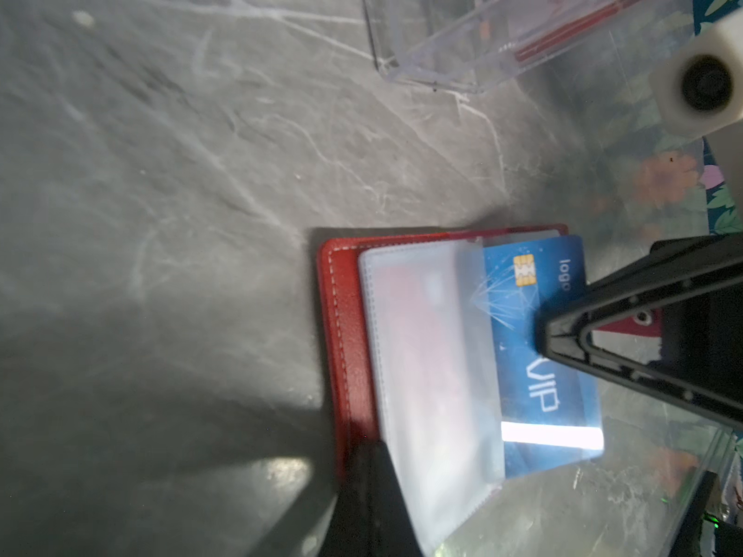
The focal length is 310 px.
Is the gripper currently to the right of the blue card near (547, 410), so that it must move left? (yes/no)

no

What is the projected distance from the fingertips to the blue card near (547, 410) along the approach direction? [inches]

around 1.1 inches

